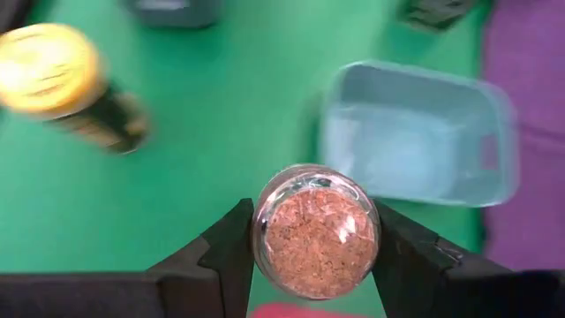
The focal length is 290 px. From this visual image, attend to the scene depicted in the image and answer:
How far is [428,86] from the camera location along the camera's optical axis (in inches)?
9.69

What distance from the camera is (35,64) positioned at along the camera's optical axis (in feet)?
0.475

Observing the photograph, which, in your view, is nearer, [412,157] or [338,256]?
[338,256]

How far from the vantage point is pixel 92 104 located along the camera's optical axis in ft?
0.567

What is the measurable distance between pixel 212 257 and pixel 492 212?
12.26 inches

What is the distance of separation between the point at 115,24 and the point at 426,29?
322 mm

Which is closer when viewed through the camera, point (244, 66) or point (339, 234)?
point (339, 234)

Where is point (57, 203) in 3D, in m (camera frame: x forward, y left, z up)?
(0.231, 0.185, -0.034)

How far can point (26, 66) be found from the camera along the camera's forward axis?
0.143 metres

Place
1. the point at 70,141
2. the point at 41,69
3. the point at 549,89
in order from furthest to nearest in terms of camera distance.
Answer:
1. the point at 549,89
2. the point at 70,141
3. the point at 41,69

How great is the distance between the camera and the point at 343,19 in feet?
1.005

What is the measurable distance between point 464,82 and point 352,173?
0.400 feet

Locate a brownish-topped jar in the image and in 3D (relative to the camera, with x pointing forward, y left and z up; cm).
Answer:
[316,231], at (7.6, -0.8, -1.9)

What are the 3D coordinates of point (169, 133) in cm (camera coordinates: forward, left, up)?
(25.6, 10.4, 2.5)

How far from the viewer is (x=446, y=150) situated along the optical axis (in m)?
0.284

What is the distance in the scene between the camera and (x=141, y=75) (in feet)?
0.860

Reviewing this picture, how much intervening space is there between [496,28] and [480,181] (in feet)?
0.683

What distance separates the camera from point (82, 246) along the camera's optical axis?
0.228 meters
